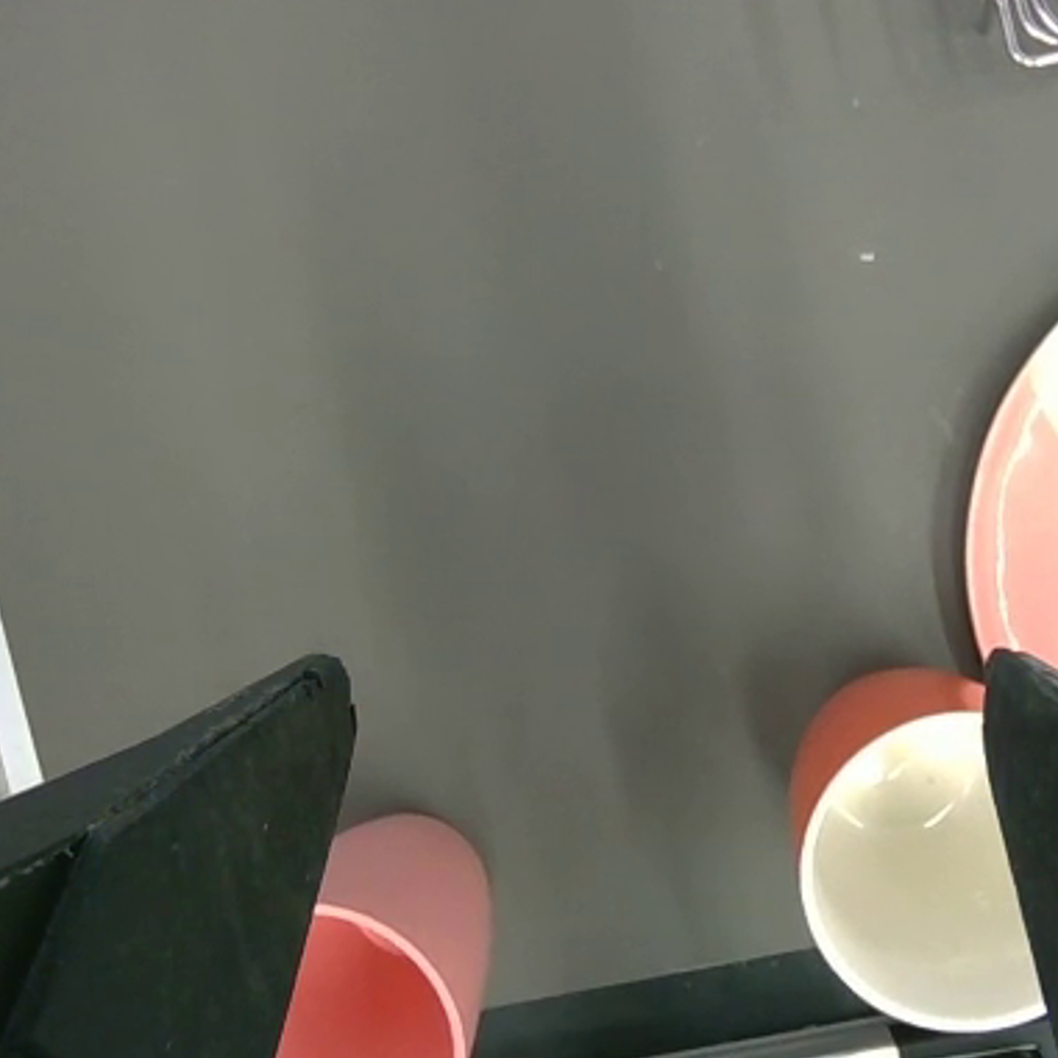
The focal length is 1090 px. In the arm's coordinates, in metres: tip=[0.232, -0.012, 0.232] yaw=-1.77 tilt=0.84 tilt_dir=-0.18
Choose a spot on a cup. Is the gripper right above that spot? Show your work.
Cup: at (909, 897)
Where the gripper would land: (689, 575)
Gap right in the picture ≈ 0.064 m
Gap up in the picture ≈ -0.092 m
Picture right, in the arm's axes = (cos(yaw), sin(yaw)) = (cos(-1.77), sin(-1.77)) = (-0.198, -0.980)
Picture up, in the arm's axes = (-sin(yaw), cos(yaw)) = (0.980, -0.198)
Move = gap right * picture right + gap up * picture up = 0.064 * (-0.198, -0.980) + (-0.092) * (0.980, -0.198) = (-0.103, -0.045) m
Goal = tip + move = (0.232, -0.012) + (-0.103, -0.045) = (0.129, -0.057) m
Distance to move = sqrt((-0.103)^2 + (-0.045)^2) = 0.112 m
Lined up (within 0.02 m)? 0.112 >= 0.02, so no
